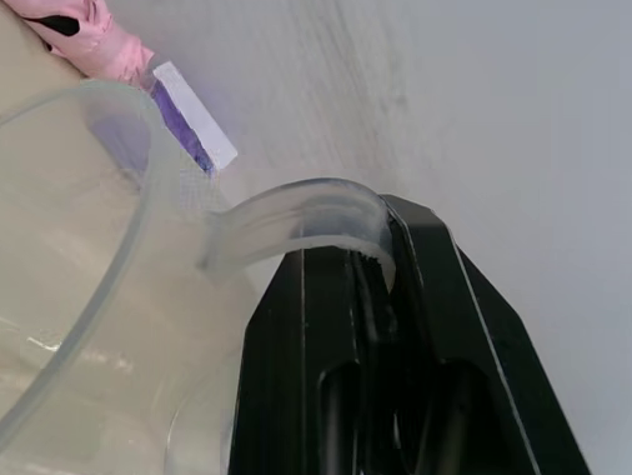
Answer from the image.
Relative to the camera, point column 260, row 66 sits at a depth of 584 mm.
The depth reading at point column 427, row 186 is 663 mm.
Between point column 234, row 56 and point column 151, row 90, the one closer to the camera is point column 151, row 90.
